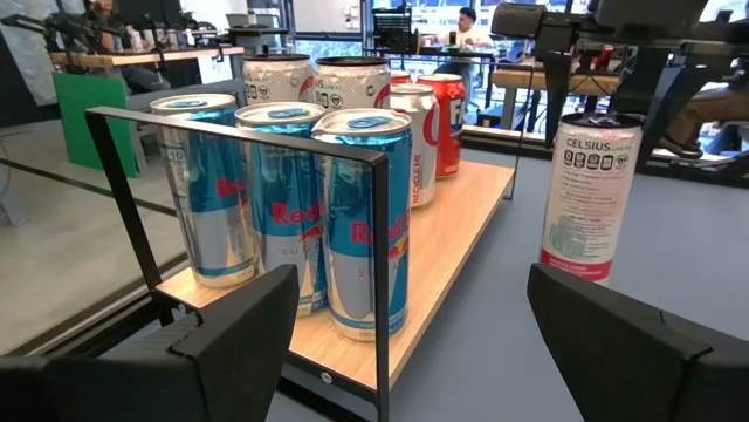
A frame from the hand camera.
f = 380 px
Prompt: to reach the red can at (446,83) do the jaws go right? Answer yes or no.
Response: Yes.

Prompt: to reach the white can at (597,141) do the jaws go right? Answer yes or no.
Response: Yes.

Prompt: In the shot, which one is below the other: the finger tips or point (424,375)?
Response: Point (424,375).

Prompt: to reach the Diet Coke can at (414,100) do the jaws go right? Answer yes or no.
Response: Yes.

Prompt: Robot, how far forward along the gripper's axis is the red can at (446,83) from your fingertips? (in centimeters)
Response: Approximately 35.9 cm.

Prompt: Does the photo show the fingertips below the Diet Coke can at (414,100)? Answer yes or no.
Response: Yes.

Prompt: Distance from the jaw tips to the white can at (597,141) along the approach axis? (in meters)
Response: Approximately 0.171 m.

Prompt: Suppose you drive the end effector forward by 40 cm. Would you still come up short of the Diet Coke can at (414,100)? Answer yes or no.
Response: No.

